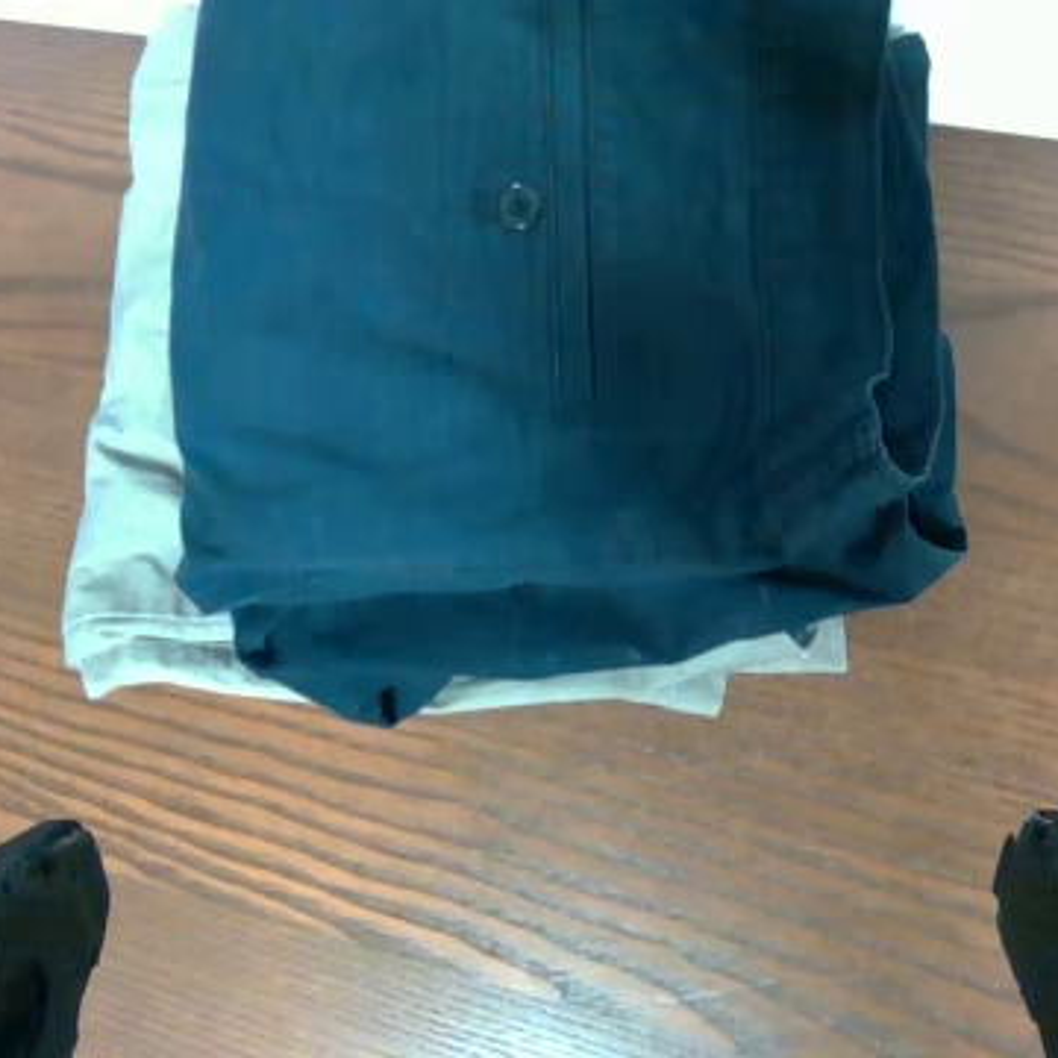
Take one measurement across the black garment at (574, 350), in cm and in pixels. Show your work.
True size ≈ 23.8 cm
Endpoints: (175, 366), (941, 336)
Size in the image = √((941 - 175)² + (366 - 336)²) = 767 px
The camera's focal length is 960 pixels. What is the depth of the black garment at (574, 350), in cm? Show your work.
Depth = focal length × true size / size in the image = 960 × 23.8 / 767 = 29.8 cm
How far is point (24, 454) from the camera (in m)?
0.400
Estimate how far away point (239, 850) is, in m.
0.350
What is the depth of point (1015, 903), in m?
0.094
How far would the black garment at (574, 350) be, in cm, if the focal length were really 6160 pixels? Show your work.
Depth = focal length × true size / size in the image = 6160 × 23.8 / 767 = 191.1 cm
